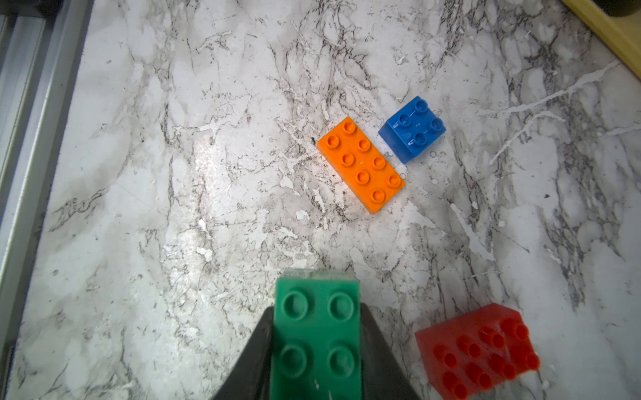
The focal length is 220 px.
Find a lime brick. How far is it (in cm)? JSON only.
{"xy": [317, 307], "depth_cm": 7.8}
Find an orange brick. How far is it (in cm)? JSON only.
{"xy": [366, 171], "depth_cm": 15.1}
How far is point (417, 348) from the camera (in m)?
0.15
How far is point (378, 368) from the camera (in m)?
0.07
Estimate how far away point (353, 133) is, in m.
0.15
